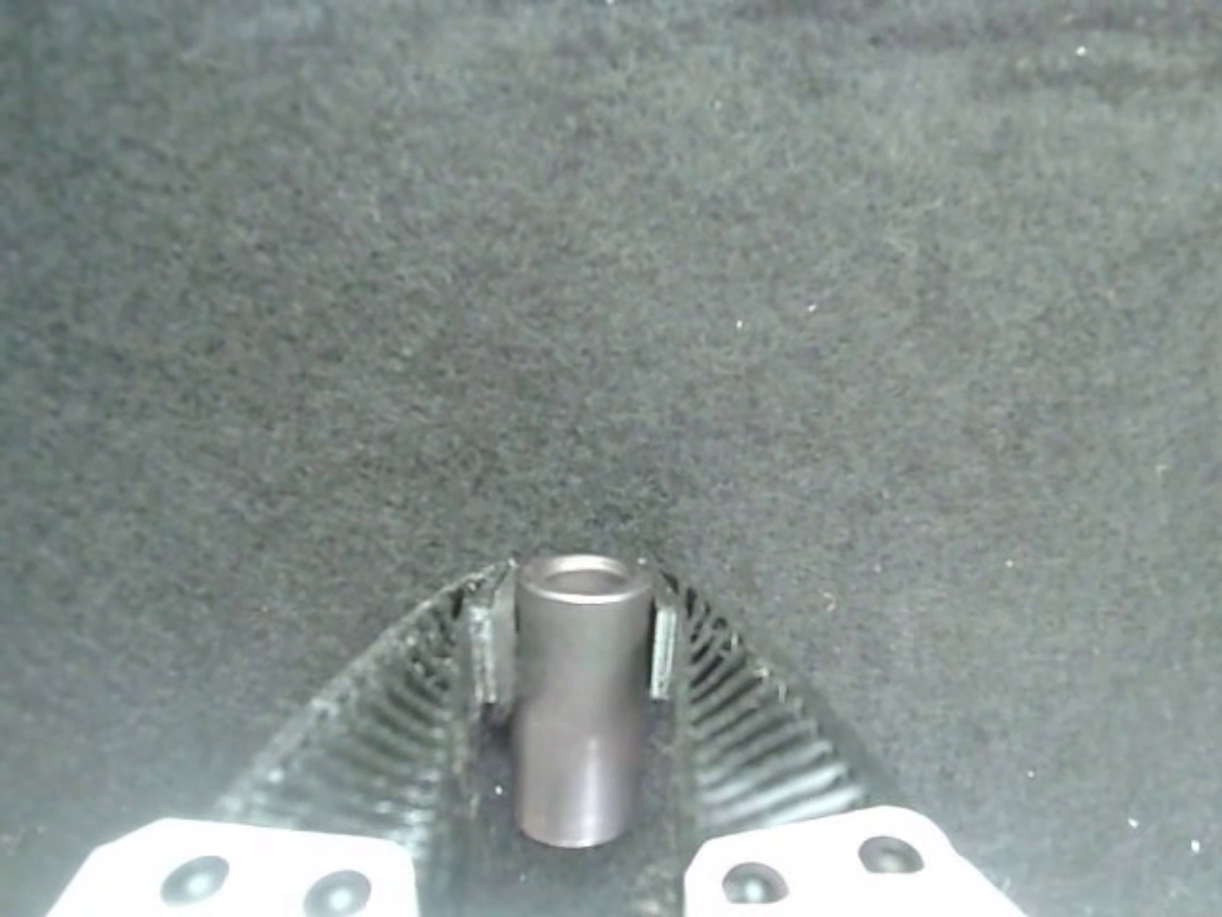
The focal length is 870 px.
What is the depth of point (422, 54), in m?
0.127
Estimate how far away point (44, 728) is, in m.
0.147
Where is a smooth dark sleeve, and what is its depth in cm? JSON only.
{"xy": [579, 765], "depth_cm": 12.1}
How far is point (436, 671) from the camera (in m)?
0.105
